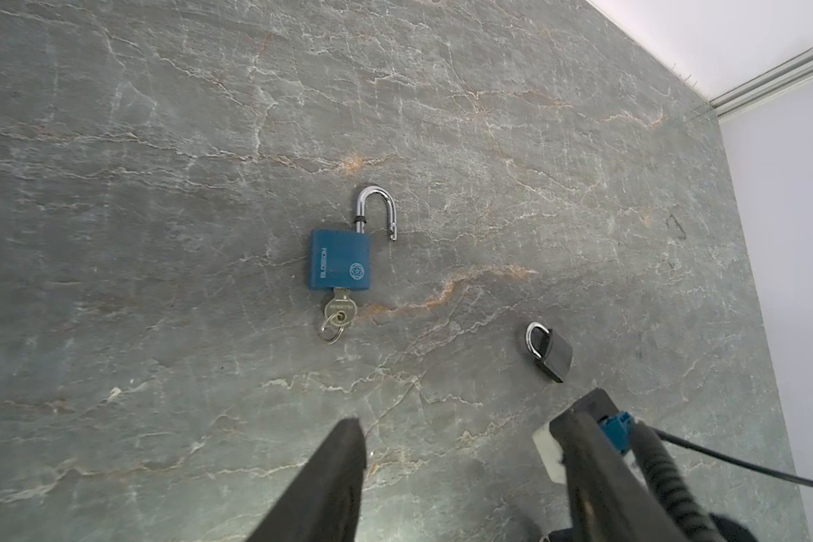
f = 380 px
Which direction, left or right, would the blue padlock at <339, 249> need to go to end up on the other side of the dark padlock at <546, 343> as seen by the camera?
right

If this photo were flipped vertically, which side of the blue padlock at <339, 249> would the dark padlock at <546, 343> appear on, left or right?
right

